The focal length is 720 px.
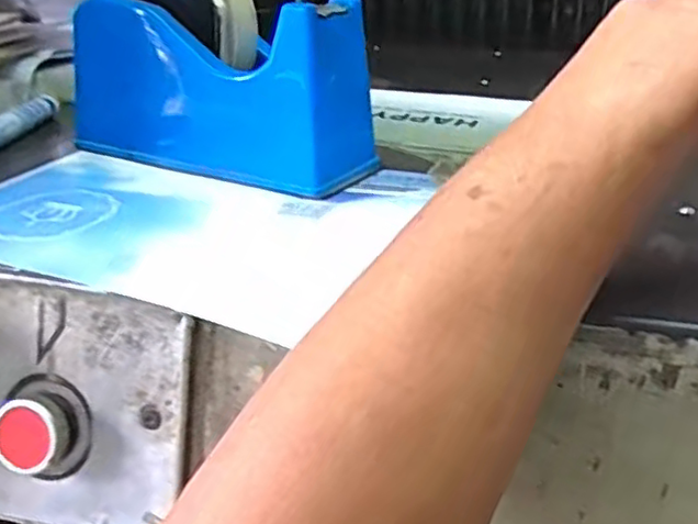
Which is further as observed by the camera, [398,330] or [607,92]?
[607,92]

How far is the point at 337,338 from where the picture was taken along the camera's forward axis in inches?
7.62

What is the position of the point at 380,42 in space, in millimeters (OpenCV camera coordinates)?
(42, -293, 951)

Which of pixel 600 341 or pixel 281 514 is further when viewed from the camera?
pixel 600 341

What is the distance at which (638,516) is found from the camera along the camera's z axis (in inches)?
9.56

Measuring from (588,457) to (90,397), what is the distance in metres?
0.185

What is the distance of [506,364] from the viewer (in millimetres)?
190

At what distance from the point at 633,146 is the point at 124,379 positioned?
0.655 feet

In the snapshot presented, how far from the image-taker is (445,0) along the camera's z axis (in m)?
0.901

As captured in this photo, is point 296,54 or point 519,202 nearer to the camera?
point 519,202

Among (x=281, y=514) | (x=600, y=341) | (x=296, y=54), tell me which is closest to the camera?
(x=281, y=514)

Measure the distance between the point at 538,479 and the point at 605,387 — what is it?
0.130ft

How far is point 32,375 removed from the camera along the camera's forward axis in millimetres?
290

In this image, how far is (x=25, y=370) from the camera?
291 millimetres

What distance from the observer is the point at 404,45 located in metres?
0.951

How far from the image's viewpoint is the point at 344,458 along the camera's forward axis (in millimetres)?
176

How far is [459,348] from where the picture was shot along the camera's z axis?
18.6 cm

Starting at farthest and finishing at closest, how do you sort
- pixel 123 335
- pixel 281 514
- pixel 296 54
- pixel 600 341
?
pixel 296 54 > pixel 123 335 > pixel 600 341 > pixel 281 514

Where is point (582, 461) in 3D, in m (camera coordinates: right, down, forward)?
(0.079, 0.067, 0.245)

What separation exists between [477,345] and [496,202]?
0.041 metres

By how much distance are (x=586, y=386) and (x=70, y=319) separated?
192 mm

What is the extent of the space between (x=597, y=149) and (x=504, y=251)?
0.042 m

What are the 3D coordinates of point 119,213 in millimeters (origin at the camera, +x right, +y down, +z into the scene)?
(-100, -21, 319)
